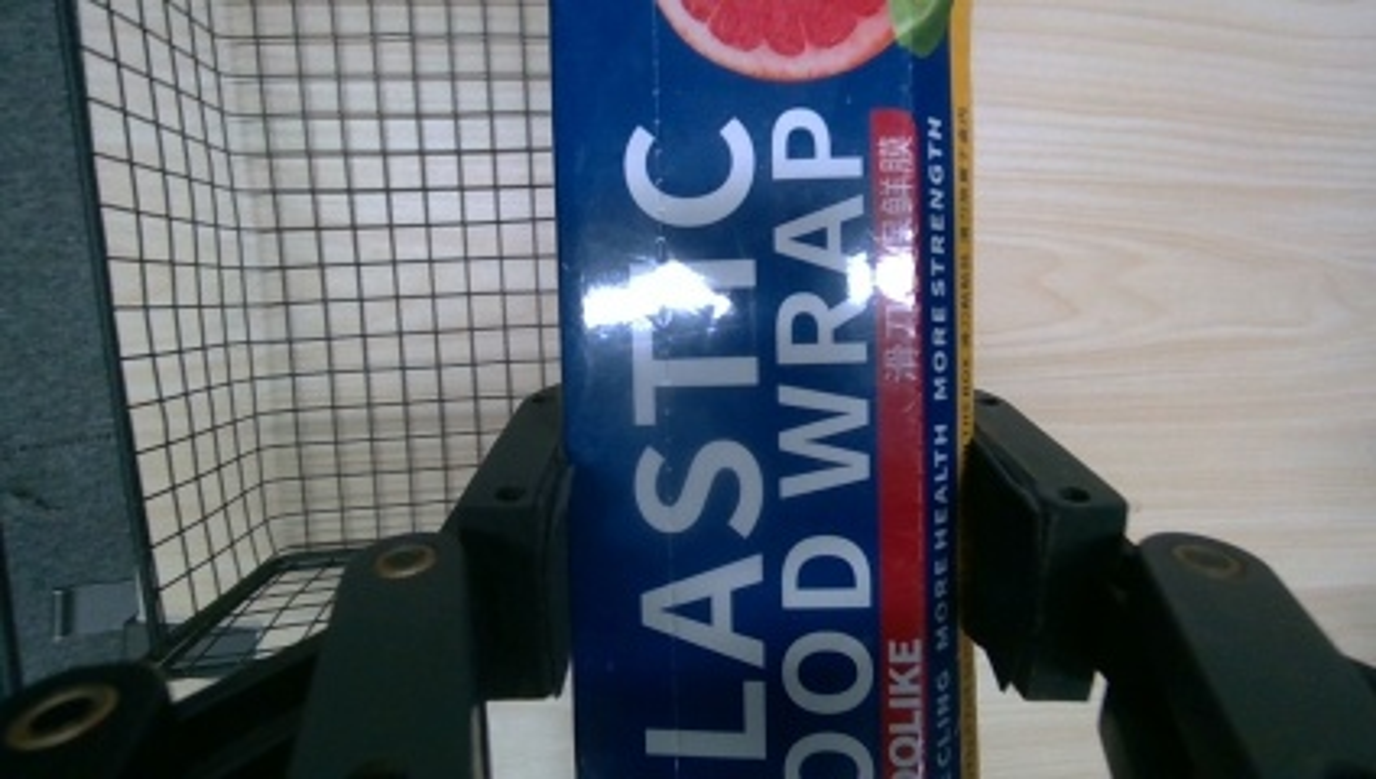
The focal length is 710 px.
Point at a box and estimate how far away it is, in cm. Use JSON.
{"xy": [761, 121], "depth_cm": 7.7}
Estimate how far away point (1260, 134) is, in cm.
29.7
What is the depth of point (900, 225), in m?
0.077
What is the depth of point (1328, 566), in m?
0.334
